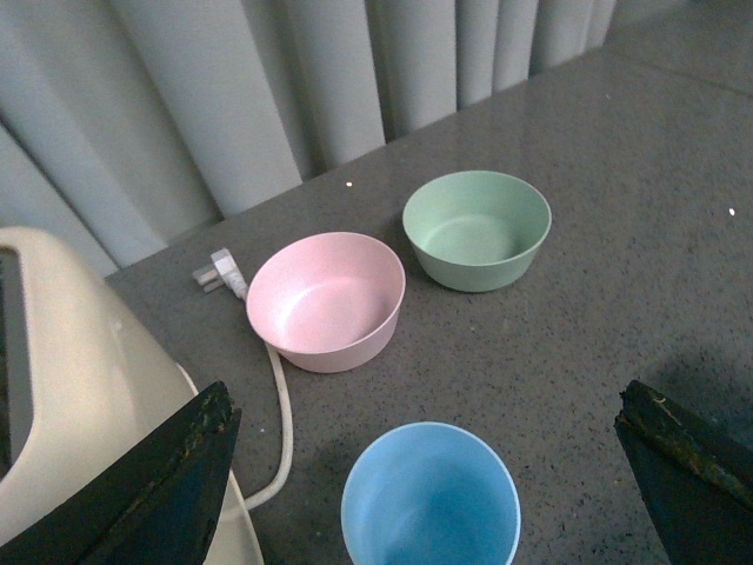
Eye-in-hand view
Tell me how much farther the gripper must advance to line up with the blue cup at (430, 497).
=> The axial distance from the jaws to the blue cup at (430, 497) is 9.6 cm.
I need to line up with the blue cup at (430, 497). How far sideways?
=> In the left-right direction, the blue cup at (430, 497) is displaced from the claw by 2.2 cm to the right.
To point directly at the blue cup at (430, 497), which way does the arm need to shift in the wrist camera view, upward or downward?
=> In the gripper's camera frame, the direction toward the blue cup at (430, 497) is down.
